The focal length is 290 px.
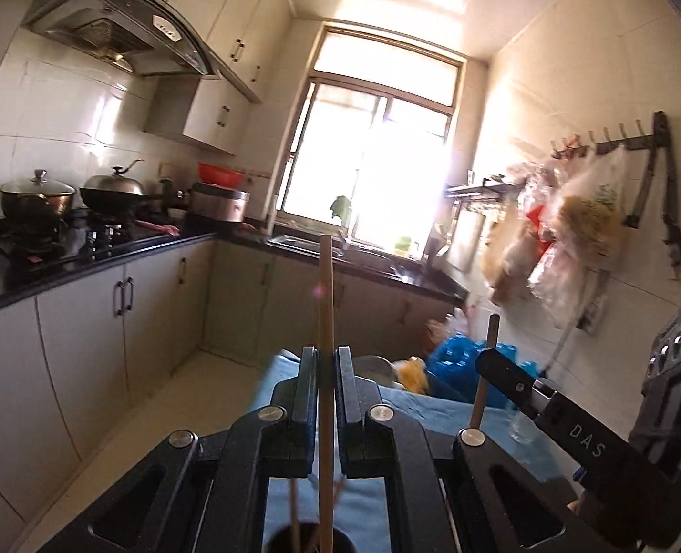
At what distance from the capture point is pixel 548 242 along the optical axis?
793 mm

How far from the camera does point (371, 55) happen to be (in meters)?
1.841

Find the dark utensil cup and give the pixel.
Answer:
(310,552)

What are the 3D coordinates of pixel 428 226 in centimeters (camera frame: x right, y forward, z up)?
(63.4, 203.5, 36.0)

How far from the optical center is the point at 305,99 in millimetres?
1930

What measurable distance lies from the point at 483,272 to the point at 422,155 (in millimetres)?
1176

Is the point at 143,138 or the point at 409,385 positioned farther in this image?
the point at 143,138

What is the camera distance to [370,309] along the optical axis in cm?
157.9

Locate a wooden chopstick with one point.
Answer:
(325, 304)

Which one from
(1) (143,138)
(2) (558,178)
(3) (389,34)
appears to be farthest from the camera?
(3) (389,34)

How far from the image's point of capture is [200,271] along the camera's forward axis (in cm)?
142.7

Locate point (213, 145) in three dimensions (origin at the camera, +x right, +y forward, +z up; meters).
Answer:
(-0.777, 1.568, 0.821)

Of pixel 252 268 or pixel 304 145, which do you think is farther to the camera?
pixel 304 145

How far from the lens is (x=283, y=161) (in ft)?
6.621

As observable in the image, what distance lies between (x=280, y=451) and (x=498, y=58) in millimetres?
2501

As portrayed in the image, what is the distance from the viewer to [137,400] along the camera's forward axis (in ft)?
3.307

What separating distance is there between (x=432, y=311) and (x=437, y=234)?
2.073ft

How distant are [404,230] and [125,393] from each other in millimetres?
1988

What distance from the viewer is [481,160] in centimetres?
167.8
